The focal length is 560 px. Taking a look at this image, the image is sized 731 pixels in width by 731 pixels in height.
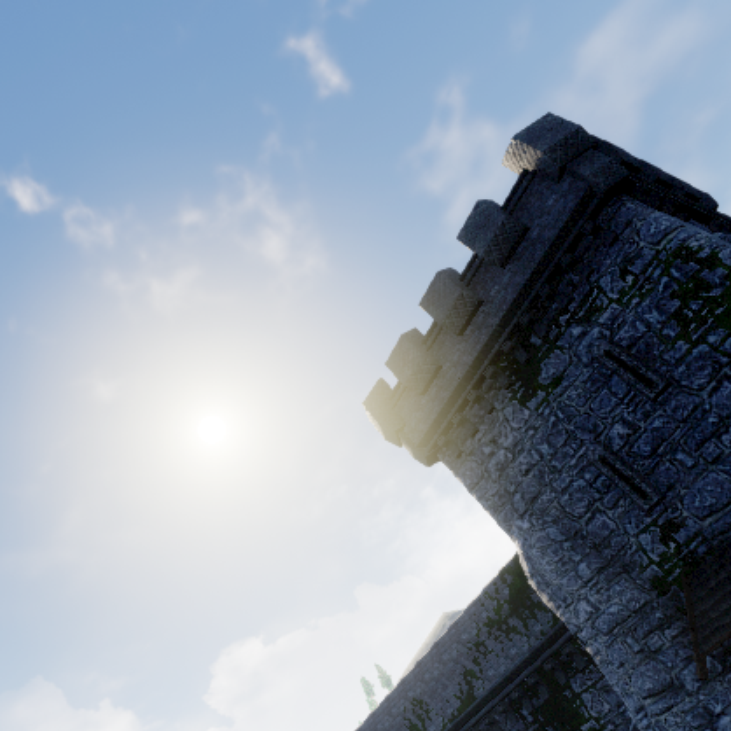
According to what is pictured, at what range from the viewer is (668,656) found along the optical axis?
14.5 metres

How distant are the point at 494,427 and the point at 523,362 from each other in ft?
7.76

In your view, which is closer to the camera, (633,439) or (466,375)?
(633,439)

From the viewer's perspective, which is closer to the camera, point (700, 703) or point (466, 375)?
point (700, 703)

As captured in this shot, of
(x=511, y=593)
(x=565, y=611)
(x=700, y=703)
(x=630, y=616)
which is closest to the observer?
(x=700, y=703)

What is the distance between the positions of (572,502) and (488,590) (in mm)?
6882

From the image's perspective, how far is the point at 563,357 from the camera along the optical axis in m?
17.0

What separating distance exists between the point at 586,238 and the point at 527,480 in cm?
722

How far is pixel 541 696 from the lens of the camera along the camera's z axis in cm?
2084

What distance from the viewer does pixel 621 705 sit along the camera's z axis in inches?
745

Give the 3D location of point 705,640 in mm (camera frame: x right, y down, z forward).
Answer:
(7530, 6228, 13683)

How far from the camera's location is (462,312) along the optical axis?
1840 centimetres

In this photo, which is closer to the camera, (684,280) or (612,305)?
(684,280)

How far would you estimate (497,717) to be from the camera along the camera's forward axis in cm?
2207

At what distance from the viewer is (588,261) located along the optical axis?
1649 cm

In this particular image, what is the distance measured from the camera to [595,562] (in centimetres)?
1611

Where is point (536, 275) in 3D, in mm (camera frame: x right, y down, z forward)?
(4787, -2617, 17077)

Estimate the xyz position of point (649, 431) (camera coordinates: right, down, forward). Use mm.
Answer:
(7109, 1683, 15385)

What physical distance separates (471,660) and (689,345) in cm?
1462

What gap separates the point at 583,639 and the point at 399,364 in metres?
9.72

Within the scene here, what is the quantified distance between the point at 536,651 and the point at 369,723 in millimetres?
10613

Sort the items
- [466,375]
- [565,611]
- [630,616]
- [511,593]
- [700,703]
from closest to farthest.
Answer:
[700,703]
[630,616]
[565,611]
[466,375]
[511,593]

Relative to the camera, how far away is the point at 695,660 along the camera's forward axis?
13.7m
